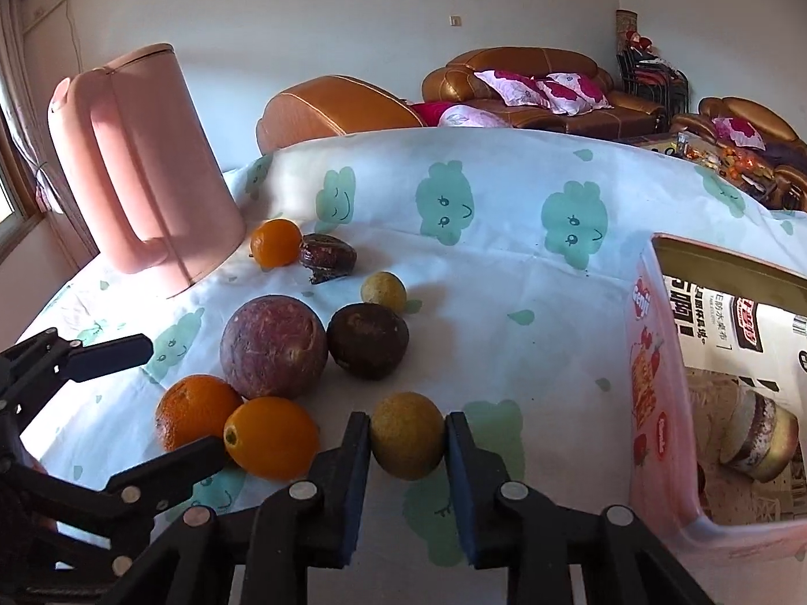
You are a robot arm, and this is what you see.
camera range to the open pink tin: 10.9 cm
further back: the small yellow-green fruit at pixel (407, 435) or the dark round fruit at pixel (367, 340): The dark round fruit
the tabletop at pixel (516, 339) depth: 17.2 cm
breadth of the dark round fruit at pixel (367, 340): 3.9 cm
